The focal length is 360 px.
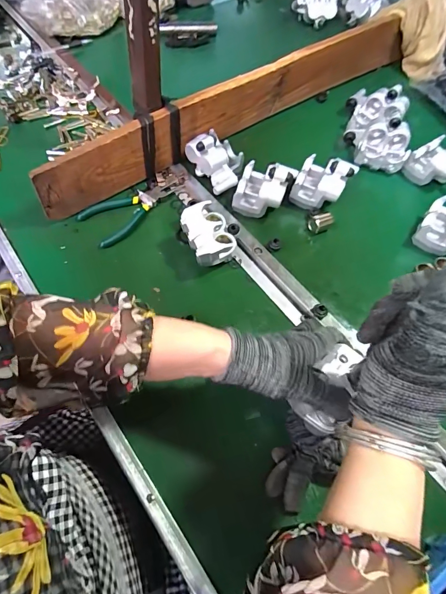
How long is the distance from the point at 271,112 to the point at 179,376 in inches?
21.07

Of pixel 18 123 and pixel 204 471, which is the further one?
pixel 18 123

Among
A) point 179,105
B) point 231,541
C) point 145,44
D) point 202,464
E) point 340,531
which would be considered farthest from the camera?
point 179,105

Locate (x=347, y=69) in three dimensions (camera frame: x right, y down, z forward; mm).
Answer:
(222, -424, 716)

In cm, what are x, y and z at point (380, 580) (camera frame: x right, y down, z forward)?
(7.9, 14.9, 19.3)

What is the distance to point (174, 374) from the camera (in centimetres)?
31.6

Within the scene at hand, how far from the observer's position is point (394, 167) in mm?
619

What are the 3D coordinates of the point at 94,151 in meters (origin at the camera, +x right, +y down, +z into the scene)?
(-0.173, -0.188, 0.452)

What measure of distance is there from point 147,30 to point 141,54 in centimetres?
3.0

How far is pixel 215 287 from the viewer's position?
1.592ft

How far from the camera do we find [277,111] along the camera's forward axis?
0.666 m

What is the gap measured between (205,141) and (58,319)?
35.9 cm

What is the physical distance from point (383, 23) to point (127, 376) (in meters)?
0.765

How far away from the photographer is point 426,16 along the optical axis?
28.25 inches

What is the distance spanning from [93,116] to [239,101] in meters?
0.263

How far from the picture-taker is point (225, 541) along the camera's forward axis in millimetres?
343

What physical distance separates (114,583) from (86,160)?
475mm

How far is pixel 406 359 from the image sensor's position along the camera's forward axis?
0.211 metres

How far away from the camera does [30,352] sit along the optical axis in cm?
27.2

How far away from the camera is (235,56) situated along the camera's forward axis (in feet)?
2.768

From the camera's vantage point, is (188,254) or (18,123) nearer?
(188,254)

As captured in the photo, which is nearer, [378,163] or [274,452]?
[274,452]

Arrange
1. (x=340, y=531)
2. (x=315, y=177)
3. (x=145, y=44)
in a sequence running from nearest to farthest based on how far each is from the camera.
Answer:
(x=340, y=531), (x=145, y=44), (x=315, y=177)
